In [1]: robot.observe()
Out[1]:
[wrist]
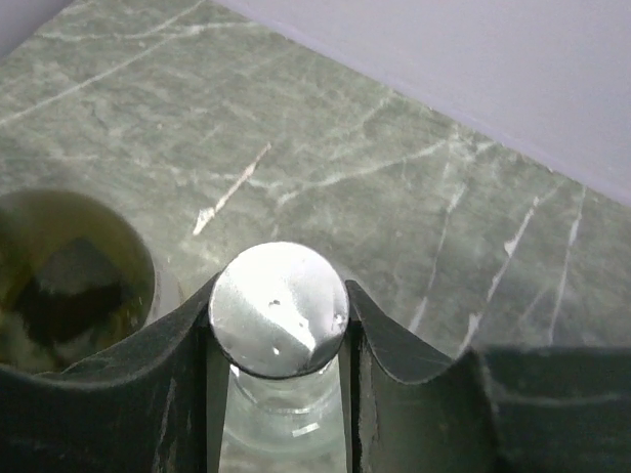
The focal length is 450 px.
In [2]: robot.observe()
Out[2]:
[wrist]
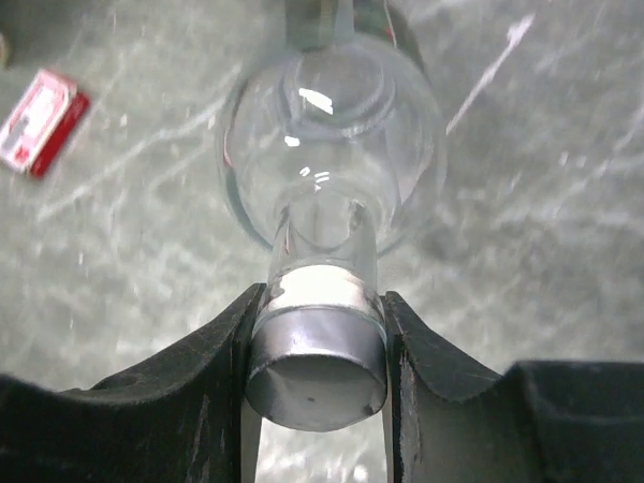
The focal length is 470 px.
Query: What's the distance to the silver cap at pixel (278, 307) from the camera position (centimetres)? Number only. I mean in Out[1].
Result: 10.8
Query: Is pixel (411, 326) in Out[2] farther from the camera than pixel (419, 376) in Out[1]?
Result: yep
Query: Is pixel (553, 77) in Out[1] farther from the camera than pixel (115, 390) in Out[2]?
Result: yep
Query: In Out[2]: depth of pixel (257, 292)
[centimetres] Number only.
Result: 14.0
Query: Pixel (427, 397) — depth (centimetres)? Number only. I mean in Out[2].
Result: 6.4
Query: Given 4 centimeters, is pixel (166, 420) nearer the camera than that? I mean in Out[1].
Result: nope
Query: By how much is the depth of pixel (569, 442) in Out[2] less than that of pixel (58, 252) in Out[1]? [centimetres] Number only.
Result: 10.4
